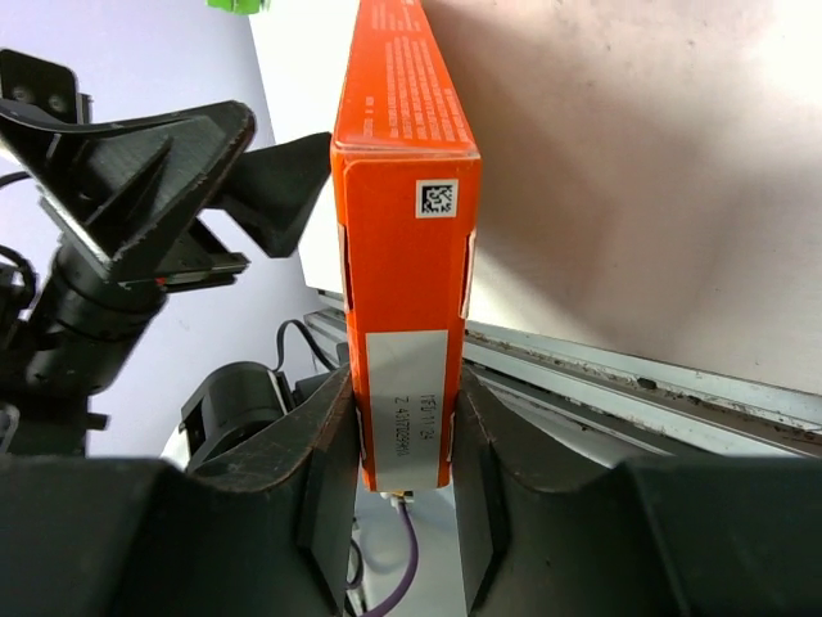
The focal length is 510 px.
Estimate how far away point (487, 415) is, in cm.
10.2
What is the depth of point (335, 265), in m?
0.495
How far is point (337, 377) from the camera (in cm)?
13.2
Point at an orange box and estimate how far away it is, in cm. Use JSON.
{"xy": [406, 163], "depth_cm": 8.3}
